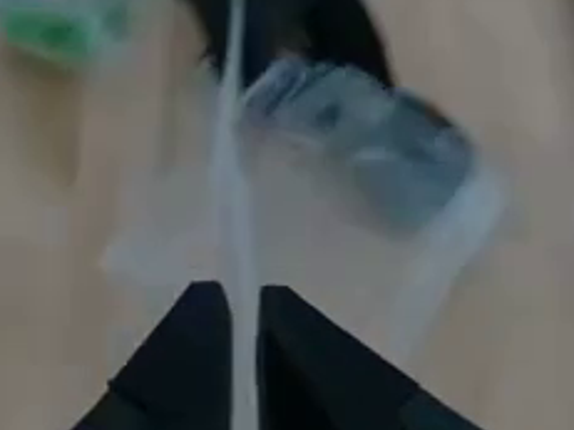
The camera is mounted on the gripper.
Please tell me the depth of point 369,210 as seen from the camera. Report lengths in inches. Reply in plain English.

Seen from the camera, point 369,210 lies at a depth of 18.0 inches.

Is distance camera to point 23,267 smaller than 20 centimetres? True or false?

False.

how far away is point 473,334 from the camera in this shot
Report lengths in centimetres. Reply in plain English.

Looking through the camera, point 473,334 is about 44.4 centimetres away.

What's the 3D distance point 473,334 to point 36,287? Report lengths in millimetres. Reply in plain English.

The direct distance between point 473,334 and point 36,287 works out to 227 millimetres.

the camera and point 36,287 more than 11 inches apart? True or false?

True.

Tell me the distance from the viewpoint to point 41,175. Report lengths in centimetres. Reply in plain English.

The z-distance from the camera to point 41,175 is 39.9 centimetres.

